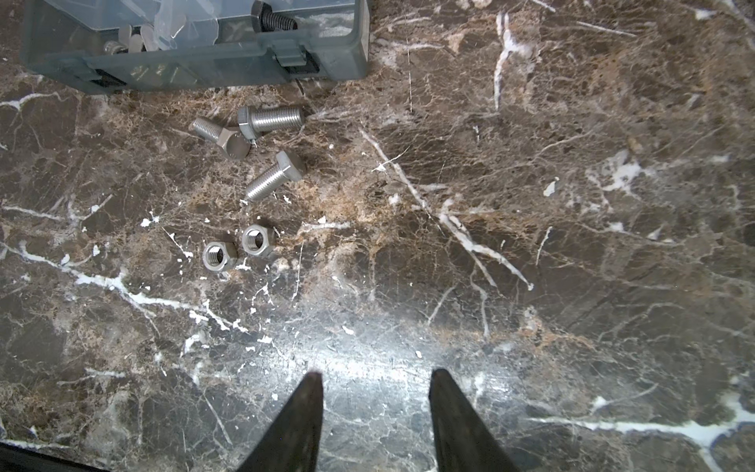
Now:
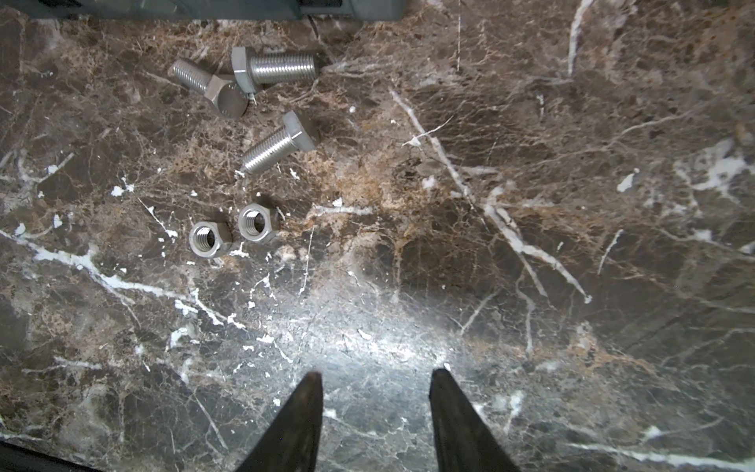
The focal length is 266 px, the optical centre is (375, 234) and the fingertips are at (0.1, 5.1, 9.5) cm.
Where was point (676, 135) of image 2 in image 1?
[584, 149]
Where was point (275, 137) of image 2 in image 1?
[271, 171]
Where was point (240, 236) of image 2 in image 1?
[244, 253]
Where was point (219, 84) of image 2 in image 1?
[227, 134]
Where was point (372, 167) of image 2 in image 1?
[348, 190]
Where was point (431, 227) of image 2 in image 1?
[398, 235]
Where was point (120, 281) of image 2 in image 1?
[144, 297]
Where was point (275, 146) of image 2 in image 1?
[271, 178]
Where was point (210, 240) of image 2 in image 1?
[219, 257]
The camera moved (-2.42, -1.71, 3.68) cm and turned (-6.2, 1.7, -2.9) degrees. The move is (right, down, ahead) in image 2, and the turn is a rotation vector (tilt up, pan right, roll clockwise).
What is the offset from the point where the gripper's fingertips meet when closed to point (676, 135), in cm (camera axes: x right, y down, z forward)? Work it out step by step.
Same point in image 1: (584, 149)
Lens distortion: small
Without the rotation = (584, 149) rotated by (6.2, -1.7, 2.9) degrees = (584, 129)
Disparity in x = 584 - 676 = -92 px
Pixels from centre = 584 - 375 = 209 px
Depth = (focal length · move right - pixels from centre · move ahead) / disparity = (266 · (-2.42) - 209 · 3.68) / (-92) = (-643.72 - 769.12) / (-92) = -1412.84 / (-92) = 15.4 cm
Right of the camera ≈ 17.5 cm
Down from the camera ≈ -5.3 cm
Offset = (right, down, depth) - fingertips = (17.5, -5.3, 15.4) - (0.1, 5.1, 9.5) = (17.4, -10.4, 5.9) cm
Between the fingers? no
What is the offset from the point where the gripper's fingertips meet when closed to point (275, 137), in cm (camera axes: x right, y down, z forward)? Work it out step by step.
Same point in image 1: (271, 171)
Lens distortion: small
Without the rotation = (271, 171) rotated by (6.2, -1.7, 2.9) degrees = (262, 133)
Disparity in x = 262 - 275 = -13 px
Pixels from centre = 262 - 375 = -113 px
Depth = (focal length · move right - pixels from centre · move ahead) / disparity = (266 · (-2.42) - (-113) · 3.68) / (-13) = (-643.72 - (-415.84)) / (-13) = -227.88 / (-13) = 17.5 cm
Right of the camera ≈ -6.6 cm
Down from the camera ≈ -6.0 cm
Offset = (right, down, depth) - fingertips = (-6.6, -6.0, 17.5) - (0.1, 5.1, 9.5) = (-6.7, -11.1, 8.0) cm
Between the fingers? no
